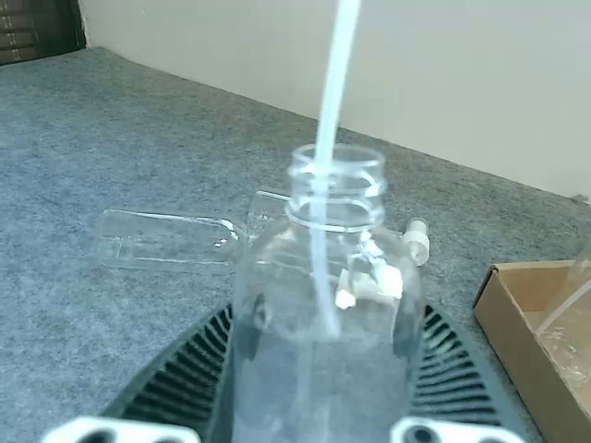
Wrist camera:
<question>Relative to the camera, is point [333, 282] farther off than point [277, 46]? Answer yes or no.</question>
<answer>No</answer>
<question>Relative to the camera, is point [462, 69] farther off than point [69, 77]? Answer yes or no.</question>
<answer>No</answer>
<question>Relative to the camera, is point [537, 181] farther off than point [205, 286]? Answer yes or no.</question>
<answer>Yes</answer>
<question>Camera distance of point [561, 113]?</question>
<answer>Around 38.4 cm.</answer>
<question>Calculate the distance from point [205, 286] to point [277, 46].</question>
<answer>About 34.3 cm, straight-line.</answer>
